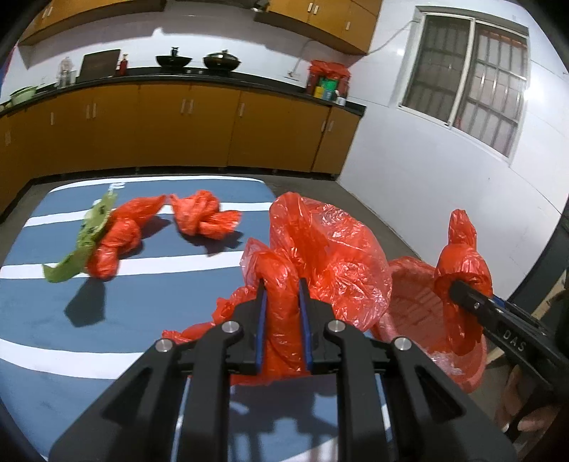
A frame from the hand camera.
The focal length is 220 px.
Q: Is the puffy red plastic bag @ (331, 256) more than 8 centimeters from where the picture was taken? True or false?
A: True.
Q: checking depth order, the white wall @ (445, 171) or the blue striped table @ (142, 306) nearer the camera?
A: The blue striped table.
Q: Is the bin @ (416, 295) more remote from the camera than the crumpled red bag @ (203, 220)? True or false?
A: True.
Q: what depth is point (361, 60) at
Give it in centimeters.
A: ~166.9 centimeters.
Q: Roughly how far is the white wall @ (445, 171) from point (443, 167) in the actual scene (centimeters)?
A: ~3.1 centimeters.
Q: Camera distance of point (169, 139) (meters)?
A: ~1.350 meters.
